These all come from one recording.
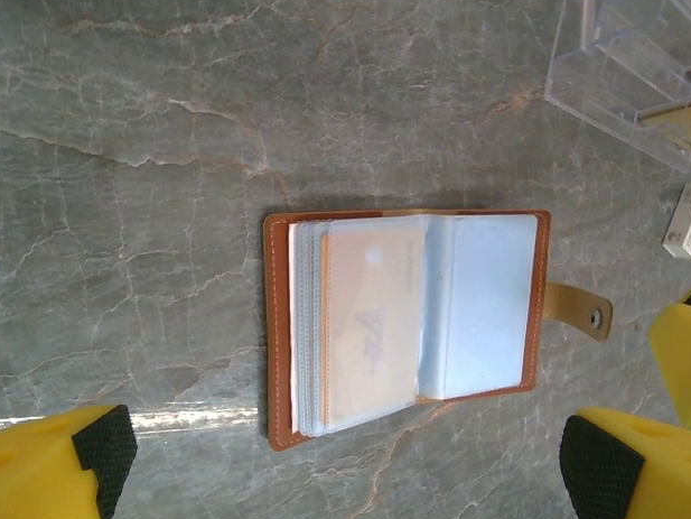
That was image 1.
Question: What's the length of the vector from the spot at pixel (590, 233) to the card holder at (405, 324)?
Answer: 7in

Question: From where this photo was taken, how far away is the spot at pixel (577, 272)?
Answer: 12in

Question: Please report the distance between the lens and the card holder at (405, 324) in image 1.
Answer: 8in

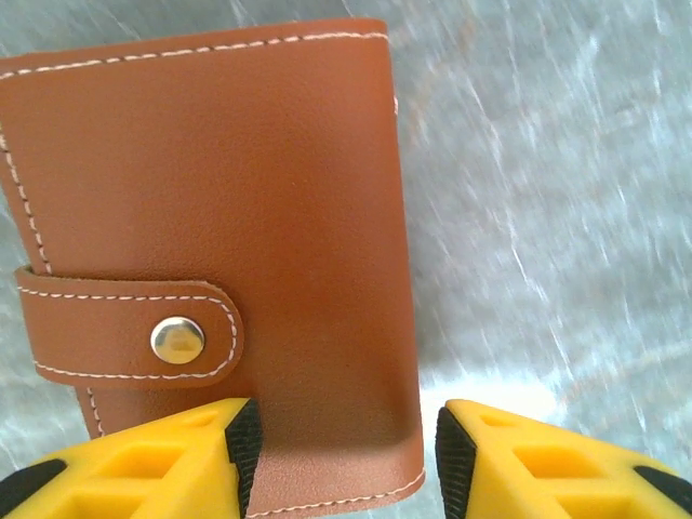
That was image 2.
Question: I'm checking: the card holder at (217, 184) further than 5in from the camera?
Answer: no

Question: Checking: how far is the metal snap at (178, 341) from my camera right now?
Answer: 3in

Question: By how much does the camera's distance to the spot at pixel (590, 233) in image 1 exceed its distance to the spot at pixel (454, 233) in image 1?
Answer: 4in

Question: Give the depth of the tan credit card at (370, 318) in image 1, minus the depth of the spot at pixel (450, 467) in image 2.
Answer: 4in

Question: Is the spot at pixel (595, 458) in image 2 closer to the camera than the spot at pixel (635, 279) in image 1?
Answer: yes

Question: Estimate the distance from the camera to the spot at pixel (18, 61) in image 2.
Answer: 3in

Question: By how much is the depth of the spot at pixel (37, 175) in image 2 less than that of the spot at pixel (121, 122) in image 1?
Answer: 3in

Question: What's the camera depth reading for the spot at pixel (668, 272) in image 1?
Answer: 15in

